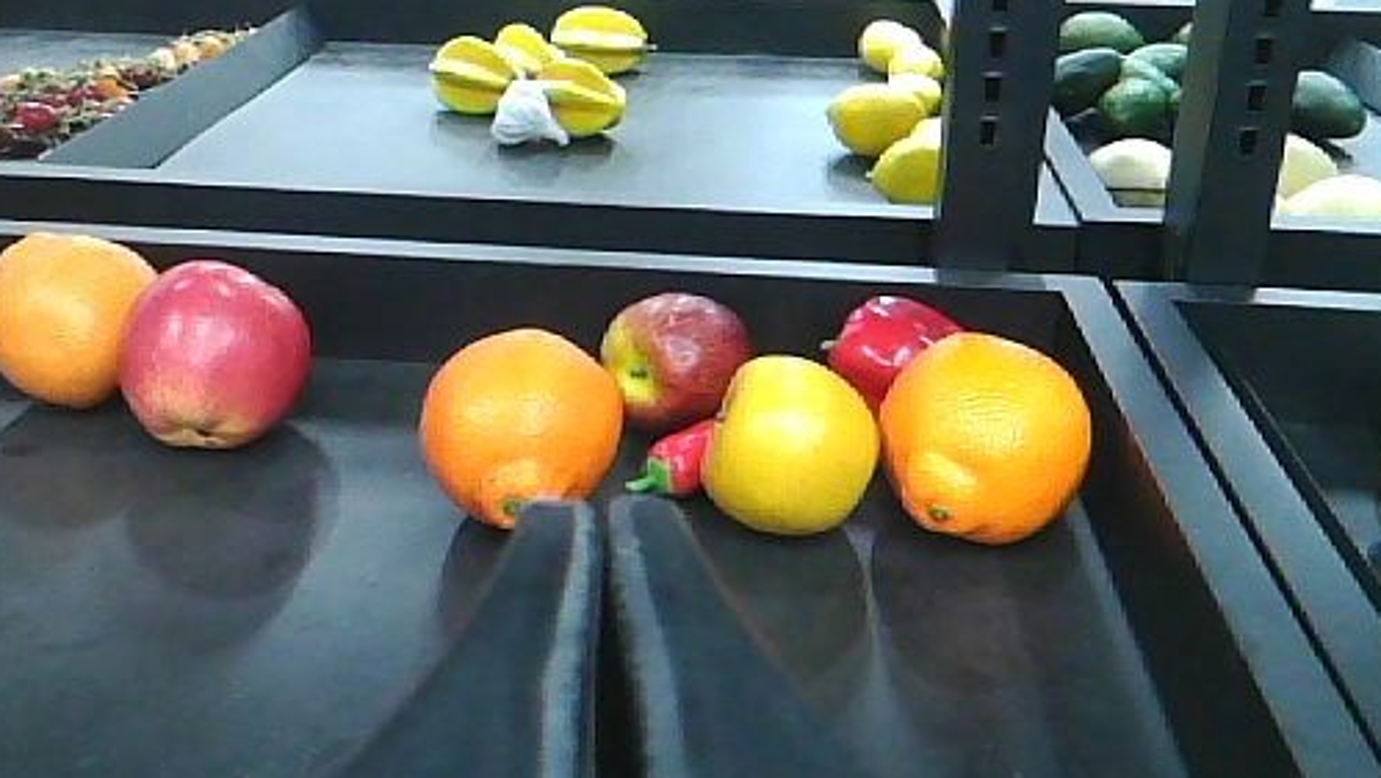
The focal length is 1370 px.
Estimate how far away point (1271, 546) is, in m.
0.52
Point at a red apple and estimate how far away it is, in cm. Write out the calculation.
Location: (211, 364)
Opposite edges: (214, 261), (214, 447)
Apparent span = 447 - 261 = 186 px
Actual span: about 9.3 cm
Depth = focal length * actual span / apparent span = 1370 * 9.3 / 186 = 68.5 cm
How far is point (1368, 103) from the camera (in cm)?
137.3
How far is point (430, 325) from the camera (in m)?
0.80
